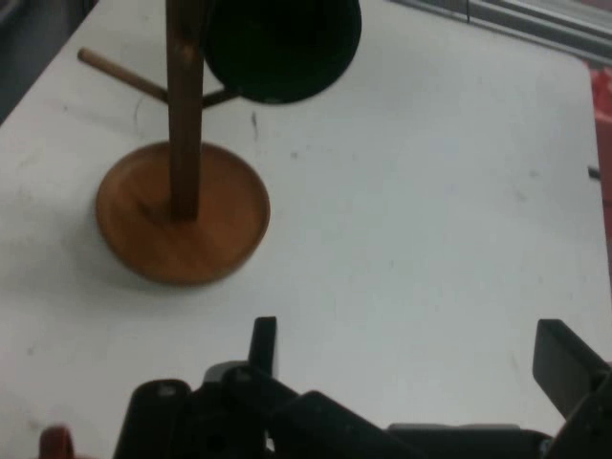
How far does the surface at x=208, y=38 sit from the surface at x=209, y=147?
About 0.234 m, straight-line.
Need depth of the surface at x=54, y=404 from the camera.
The depth is 0.424 m.
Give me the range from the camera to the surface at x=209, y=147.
It's about 0.568 m away.
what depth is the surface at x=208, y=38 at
Its depth is about 0.340 m.
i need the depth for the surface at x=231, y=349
Approximately 0.471 m.
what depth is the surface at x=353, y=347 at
Roughly 0.491 m from the viewpoint.
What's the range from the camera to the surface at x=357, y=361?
The camera is 0.483 m from the surface at x=357, y=361.
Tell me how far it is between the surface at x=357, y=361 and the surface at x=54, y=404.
Roughly 0.233 m.
